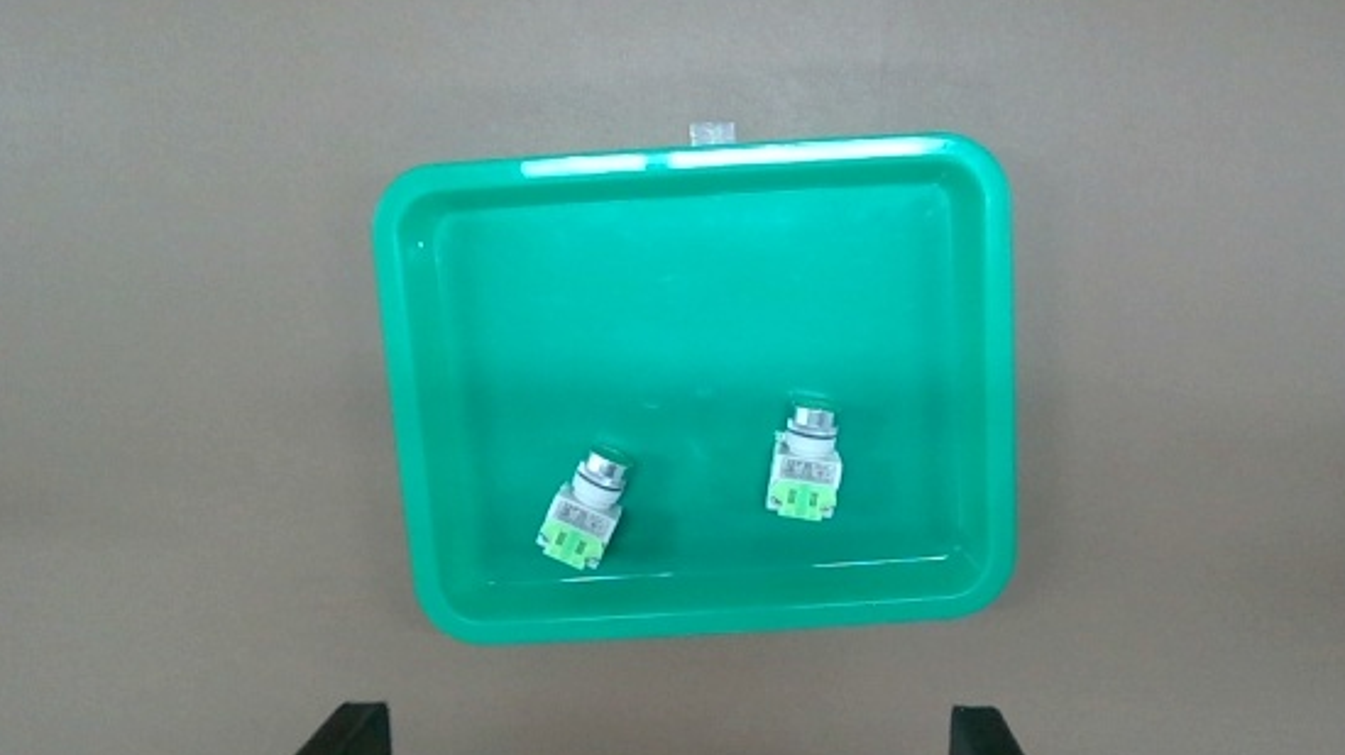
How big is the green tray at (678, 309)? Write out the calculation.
Real size: about 33.4 cm
Edges: (393, 400), (1013, 361)
Apparent size = sqrt((1013 - 393)^2 + (400 - 361)^2) = 621 px
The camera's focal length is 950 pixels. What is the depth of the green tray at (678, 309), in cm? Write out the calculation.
Depth = focal length * real size / apparent size = 950 * 33.4 / 621 = 51.1 cm
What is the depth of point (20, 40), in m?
0.51
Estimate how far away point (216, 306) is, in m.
0.53
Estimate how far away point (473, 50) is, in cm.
50.6
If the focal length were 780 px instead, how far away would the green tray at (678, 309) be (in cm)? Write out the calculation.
Depth = focal length * real size / apparent size = 780 * 33.4 / 621 = 42.0 cm
